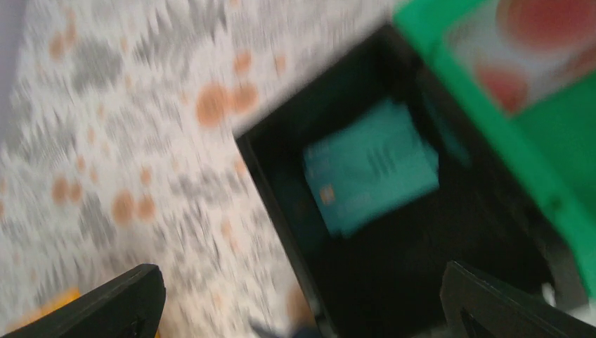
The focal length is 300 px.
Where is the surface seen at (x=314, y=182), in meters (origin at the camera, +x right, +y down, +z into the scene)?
(0.012, 0.009, 0.237)

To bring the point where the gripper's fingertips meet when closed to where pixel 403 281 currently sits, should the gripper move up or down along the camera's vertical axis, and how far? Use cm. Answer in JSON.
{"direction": "down", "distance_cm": 4.4}

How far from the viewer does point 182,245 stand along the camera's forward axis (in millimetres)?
315

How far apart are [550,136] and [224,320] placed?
11.62 inches

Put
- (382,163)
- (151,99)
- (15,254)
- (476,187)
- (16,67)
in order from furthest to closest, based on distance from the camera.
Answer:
1. (16,67)
2. (15,254)
3. (151,99)
4. (382,163)
5. (476,187)

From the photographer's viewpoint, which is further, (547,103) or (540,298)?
(547,103)

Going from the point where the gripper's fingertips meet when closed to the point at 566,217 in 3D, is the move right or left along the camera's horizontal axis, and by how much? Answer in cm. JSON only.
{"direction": "right", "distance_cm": 10.8}

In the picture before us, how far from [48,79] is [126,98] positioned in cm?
21.2

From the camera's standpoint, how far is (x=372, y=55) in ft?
0.565

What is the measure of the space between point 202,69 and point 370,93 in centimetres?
21.1

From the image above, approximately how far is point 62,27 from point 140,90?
9.78 inches

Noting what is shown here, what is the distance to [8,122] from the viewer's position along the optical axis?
52.4 cm

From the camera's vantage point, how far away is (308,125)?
20.8 centimetres

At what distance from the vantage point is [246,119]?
0.298m

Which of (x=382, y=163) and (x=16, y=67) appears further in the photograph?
(x=16, y=67)

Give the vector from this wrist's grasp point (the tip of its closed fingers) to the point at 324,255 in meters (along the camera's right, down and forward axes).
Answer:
(0.014, 0.020, 0.099)

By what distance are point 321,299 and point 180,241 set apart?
0.208 m

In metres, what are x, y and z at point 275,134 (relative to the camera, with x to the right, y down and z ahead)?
(-0.016, -0.024, 0.199)

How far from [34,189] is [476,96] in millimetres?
590

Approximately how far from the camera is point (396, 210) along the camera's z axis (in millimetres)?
218

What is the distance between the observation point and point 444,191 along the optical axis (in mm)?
205

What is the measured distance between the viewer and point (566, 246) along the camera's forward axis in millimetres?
126

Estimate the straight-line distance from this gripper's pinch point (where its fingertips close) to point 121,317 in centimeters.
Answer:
5.1

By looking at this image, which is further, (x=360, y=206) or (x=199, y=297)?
(x=199, y=297)

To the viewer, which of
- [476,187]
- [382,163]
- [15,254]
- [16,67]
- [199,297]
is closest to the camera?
[476,187]

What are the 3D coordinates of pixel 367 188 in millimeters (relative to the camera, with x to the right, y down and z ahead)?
(50, 12, 219)

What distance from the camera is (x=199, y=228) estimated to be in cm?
30.8
